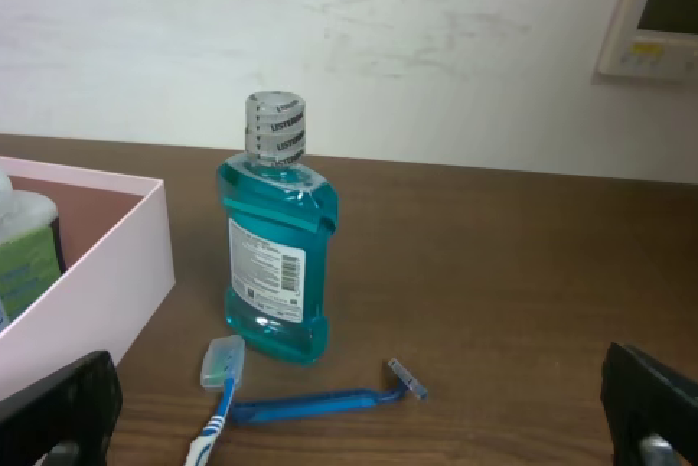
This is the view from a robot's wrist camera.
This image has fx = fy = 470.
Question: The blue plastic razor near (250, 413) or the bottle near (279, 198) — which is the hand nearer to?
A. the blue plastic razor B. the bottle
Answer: B. the bottle

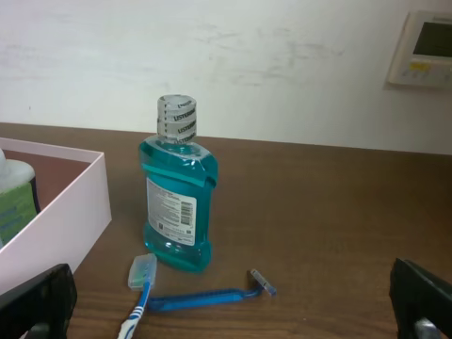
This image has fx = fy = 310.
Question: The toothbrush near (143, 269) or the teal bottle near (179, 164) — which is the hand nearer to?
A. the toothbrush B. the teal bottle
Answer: B. the teal bottle

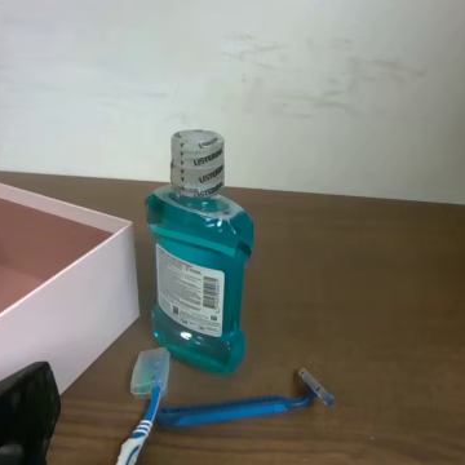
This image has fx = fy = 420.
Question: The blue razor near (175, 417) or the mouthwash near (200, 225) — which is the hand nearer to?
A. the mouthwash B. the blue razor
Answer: A. the mouthwash

